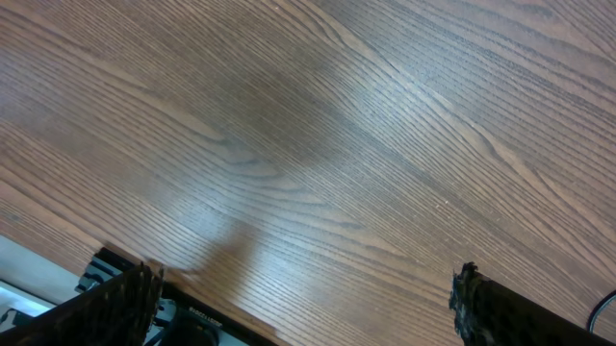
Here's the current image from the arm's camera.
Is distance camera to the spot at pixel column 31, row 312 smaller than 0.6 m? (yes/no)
yes

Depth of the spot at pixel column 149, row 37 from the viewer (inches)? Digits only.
12.3

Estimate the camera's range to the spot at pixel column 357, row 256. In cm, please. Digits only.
37.9

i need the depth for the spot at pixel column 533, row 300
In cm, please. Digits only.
39.0

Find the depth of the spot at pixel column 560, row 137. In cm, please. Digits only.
33.0

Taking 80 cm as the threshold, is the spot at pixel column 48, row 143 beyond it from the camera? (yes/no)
no

